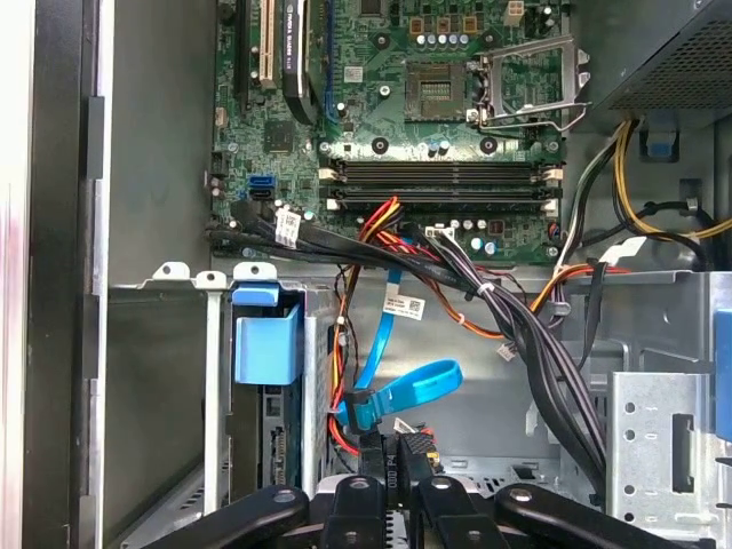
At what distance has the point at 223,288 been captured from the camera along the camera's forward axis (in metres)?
0.179

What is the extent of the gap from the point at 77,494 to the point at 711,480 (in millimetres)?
234

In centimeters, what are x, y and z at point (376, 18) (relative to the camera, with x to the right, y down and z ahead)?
(1.0, -18.6, 32.1)

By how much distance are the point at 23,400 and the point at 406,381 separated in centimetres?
15.4

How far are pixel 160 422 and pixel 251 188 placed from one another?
0.536 ft

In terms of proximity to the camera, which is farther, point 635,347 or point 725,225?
point 725,225

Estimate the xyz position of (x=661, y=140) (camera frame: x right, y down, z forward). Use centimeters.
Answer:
(20.9, -9.8, 31.4)

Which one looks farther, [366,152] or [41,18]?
[366,152]

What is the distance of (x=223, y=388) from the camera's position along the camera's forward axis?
0.186 meters

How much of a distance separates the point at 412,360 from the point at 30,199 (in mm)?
245

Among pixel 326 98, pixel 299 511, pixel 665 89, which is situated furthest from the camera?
pixel 326 98

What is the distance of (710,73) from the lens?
0.231 meters

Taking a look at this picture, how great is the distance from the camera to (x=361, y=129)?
319 millimetres

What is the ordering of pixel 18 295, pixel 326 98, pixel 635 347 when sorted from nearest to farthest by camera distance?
1. pixel 18 295
2. pixel 635 347
3. pixel 326 98

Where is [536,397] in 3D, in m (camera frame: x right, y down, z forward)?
(0.080, 0.055, 0.209)

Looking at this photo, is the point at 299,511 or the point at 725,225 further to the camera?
the point at 725,225

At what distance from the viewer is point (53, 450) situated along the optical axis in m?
0.166

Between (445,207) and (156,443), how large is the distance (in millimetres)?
222

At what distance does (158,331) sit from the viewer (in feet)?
0.855

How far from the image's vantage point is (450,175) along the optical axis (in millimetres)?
306

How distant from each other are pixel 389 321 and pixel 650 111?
0.209 meters

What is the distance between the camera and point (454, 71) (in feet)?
1.030

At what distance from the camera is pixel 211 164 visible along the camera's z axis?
0.320m
